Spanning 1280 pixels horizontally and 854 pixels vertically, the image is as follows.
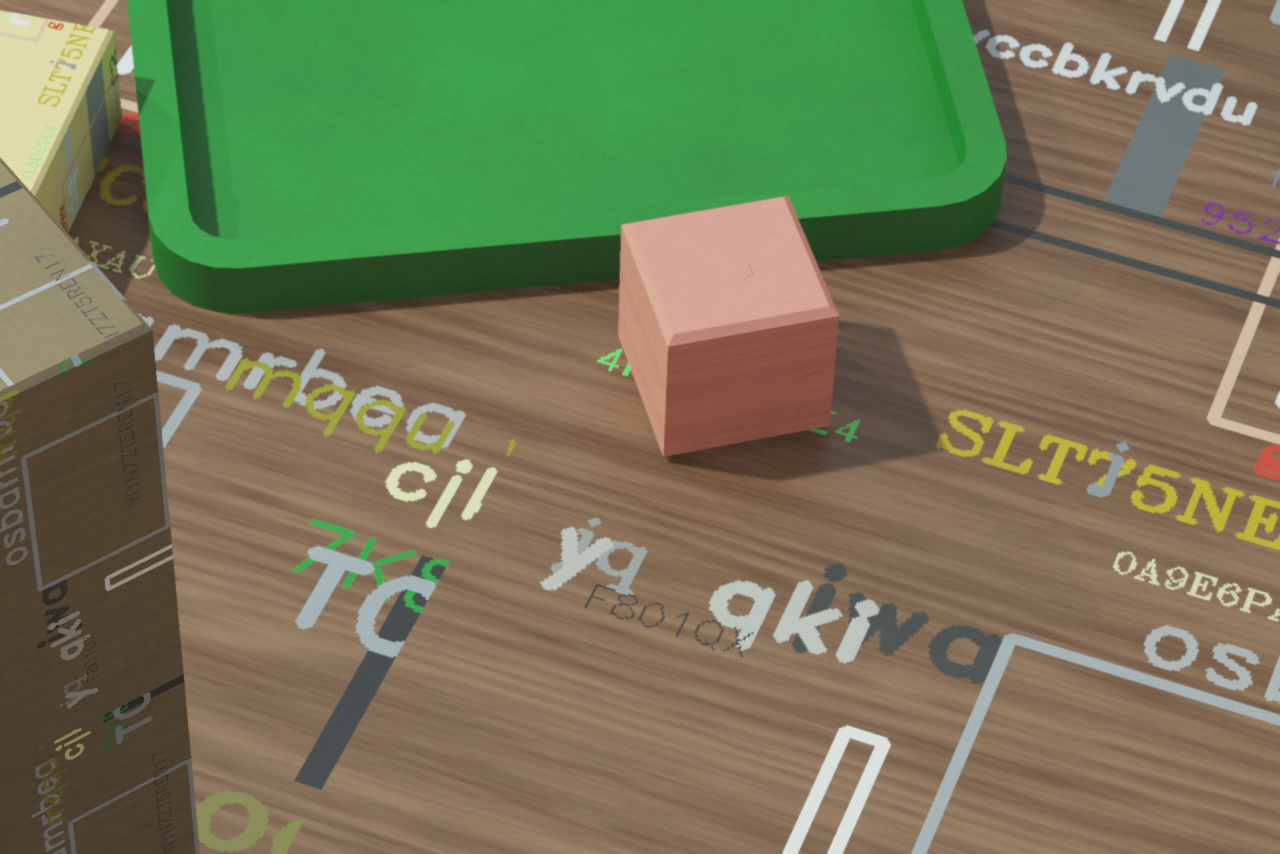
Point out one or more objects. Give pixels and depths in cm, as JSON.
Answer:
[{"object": "block", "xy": [727, 325], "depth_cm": 67.4}]

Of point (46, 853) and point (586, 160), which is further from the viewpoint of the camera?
point (586, 160)

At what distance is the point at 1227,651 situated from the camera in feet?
2.19

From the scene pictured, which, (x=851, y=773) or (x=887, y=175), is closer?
(x=851, y=773)

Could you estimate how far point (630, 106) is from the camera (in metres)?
0.75

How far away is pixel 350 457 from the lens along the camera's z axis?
692mm

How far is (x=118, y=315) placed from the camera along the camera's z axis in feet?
1.51

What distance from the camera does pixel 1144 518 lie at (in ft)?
2.25

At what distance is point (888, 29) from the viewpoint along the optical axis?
0.77m

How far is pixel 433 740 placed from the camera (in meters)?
0.65

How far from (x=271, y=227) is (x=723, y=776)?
142 millimetres

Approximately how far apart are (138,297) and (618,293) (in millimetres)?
84

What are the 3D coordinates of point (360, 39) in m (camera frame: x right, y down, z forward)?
(-0.052, -0.072, 0.759)

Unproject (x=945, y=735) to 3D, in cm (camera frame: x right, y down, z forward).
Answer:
(4.9, 4.9, 65.4)

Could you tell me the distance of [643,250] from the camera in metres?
0.69

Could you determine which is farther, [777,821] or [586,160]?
[586,160]

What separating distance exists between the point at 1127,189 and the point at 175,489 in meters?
0.18

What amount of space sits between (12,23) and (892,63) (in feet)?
0.53
